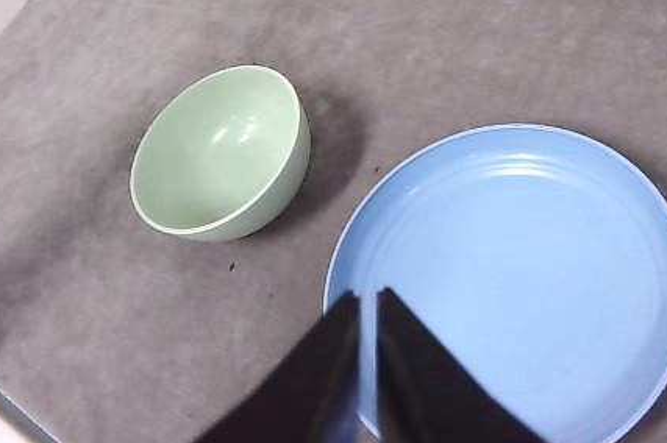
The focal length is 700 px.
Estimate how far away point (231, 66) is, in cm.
61.0
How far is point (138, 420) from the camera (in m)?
0.454
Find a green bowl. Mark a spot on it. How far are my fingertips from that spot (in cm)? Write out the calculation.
Where the fingertips would meet: at (371, 313), depth ≈ 12.3 cm
Green bowl: at (219, 166), depth ≈ 54.1 cm
Forward = object depth − fingertip depth = 54.1 − 12.3 = 41.8 cm
Right of the fingertips ≈ -11.3 cm
Down from the fingertips ≈ -1.3 cm
Distance = √(forward² + right² + down²) = √(41.8² + (-11.3)² + (-1.3)²) = 43.3 cm
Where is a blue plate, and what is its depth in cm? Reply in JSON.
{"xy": [531, 247], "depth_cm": 40.6}
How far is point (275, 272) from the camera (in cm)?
47.2
